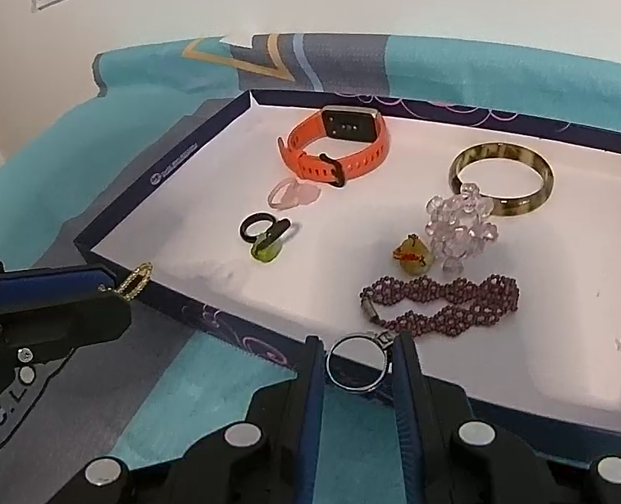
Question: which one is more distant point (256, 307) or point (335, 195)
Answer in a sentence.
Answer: Looking at point (256, 307) and point (335, 195), the one further back is point (335, 195).

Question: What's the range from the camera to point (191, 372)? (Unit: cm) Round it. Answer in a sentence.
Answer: In this image, the depth of point (191, 372) is roughly 20 cm.

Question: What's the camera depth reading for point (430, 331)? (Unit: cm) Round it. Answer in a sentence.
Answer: The scene depth at point (430, 331) is 19 cm.

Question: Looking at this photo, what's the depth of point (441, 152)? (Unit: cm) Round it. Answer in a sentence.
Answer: In this image, the depth of point (441, 152) is roughly 28 cm.

